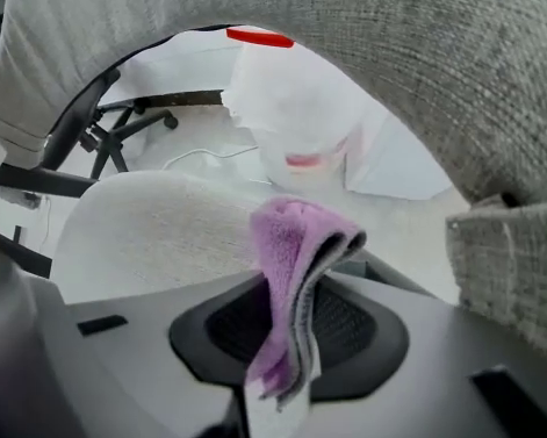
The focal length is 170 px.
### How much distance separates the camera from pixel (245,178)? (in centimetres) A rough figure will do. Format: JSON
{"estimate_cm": 66}

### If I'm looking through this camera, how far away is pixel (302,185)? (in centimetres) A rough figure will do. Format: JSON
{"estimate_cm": 52}

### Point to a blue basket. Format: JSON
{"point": null}

